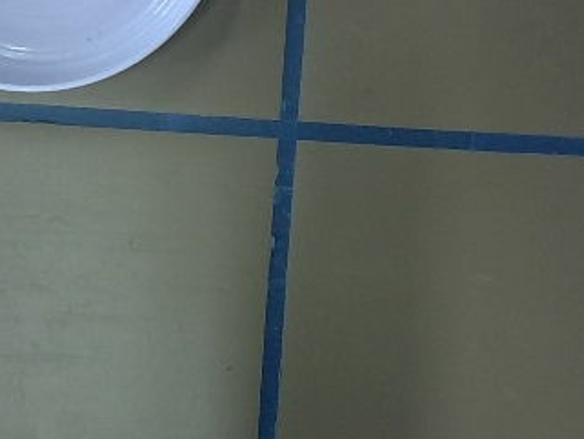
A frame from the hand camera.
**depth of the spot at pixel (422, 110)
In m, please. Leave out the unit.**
0.444

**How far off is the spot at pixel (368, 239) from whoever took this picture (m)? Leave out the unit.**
0.451

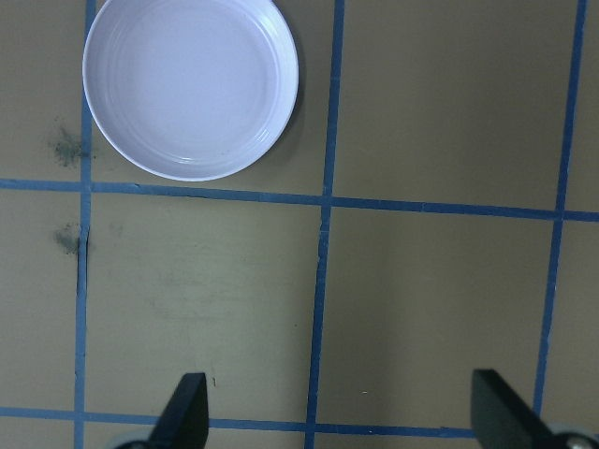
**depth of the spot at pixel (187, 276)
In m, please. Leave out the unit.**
0.437

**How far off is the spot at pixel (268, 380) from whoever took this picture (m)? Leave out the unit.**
0.448

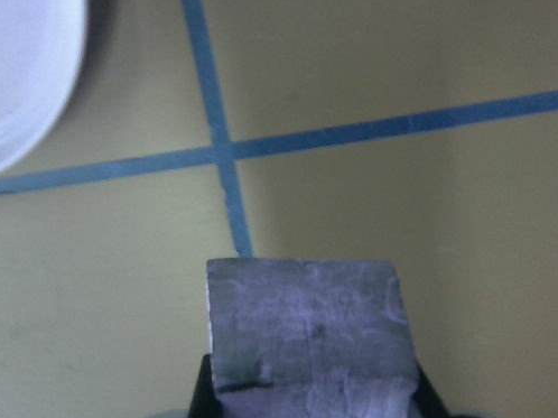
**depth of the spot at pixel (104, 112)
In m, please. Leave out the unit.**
0.267

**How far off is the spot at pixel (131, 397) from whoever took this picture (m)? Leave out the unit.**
0.336

